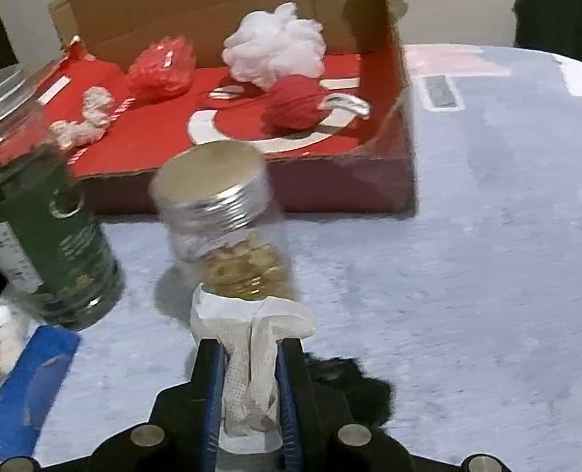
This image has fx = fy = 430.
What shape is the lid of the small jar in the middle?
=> Round and flat-topped
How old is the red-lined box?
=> The photo can't show how old the box is.
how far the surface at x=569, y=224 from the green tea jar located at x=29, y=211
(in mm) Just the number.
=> 264
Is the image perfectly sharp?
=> No, it looks somewhat soft and blurry.
